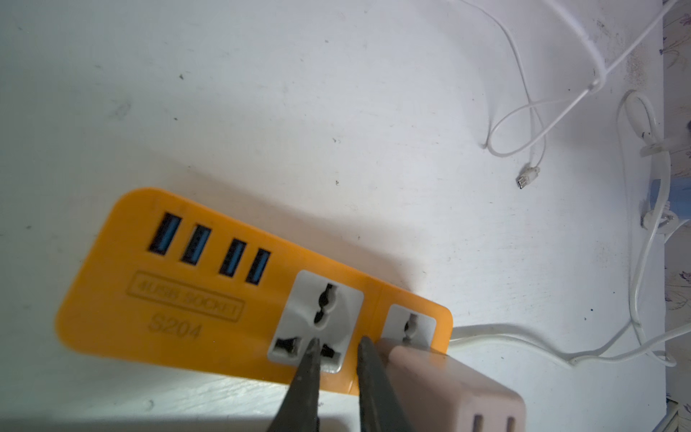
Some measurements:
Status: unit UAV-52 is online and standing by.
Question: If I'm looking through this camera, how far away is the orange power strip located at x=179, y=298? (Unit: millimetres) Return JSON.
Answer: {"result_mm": 78}

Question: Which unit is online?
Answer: The unit online is UAV-52.

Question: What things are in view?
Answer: An orange power strip with USB ports, white cables, a pale pinkish block-shaped object and dark gripper fingers on a pale surface.

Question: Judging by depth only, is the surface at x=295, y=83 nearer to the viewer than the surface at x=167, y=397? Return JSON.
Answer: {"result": false}

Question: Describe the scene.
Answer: A wrist or gripper camera looks down at a pale, slightly marked surface. An orange strip with USB ports and power sockets lies across it, with a pale pinkish block-shaped object at one end and dark gripper fingers in front. White cables run across the surface on the right.

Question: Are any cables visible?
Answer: Yes, white ones.

